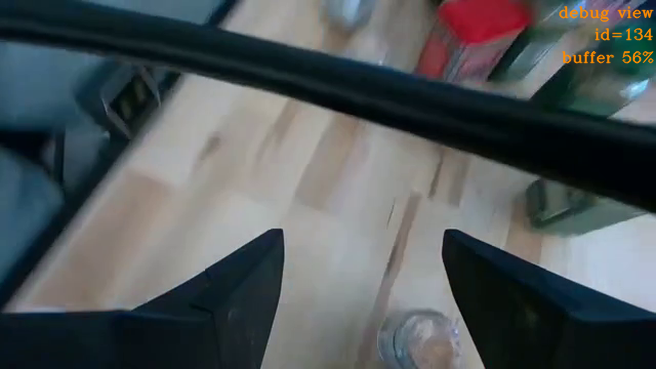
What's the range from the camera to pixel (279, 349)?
0.228 m
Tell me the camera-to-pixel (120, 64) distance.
0.247 m
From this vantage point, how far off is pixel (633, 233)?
0.285 m
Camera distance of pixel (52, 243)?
0.243 m
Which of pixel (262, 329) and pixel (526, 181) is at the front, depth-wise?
pixel (262, 329)
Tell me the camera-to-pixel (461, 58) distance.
0.268 m
